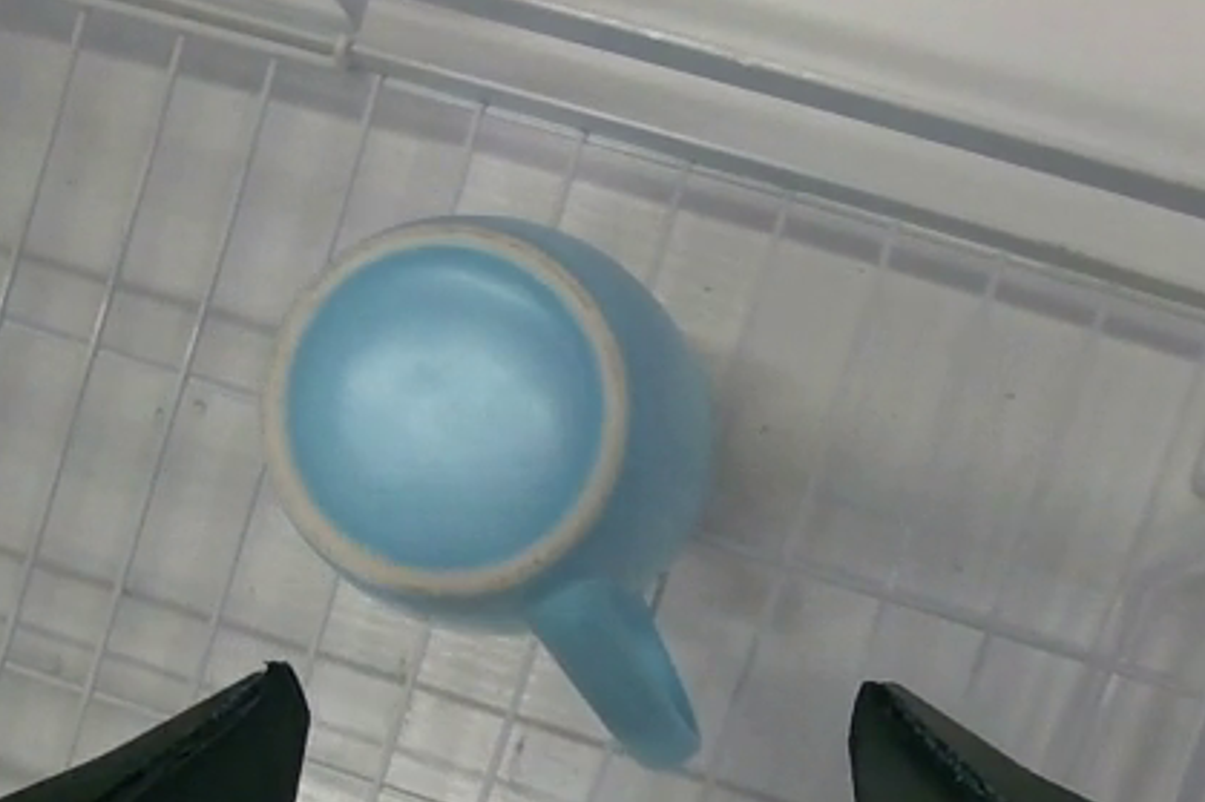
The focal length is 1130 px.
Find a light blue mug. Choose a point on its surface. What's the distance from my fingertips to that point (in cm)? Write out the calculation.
Where the fingertips would meet: at (575, 702), depth ≈ 14.9 cm
Light blue mug: at (484, 421), depth ≈ 16.8 cm
Forward = object depth − fingertip depth = 16.8 − 14.9 = 1.9 cm
Right of the fingertips ≈ -1.4 cm
Down from the fingertips ≈ -4.0 cm
Distance = √(forward² + right² + down²) = √(1.9² + (-1.4)² + (-4.0)²) = 4.6 cm
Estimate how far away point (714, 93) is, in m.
0.311
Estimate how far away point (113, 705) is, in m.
0.336
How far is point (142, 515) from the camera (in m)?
0.331
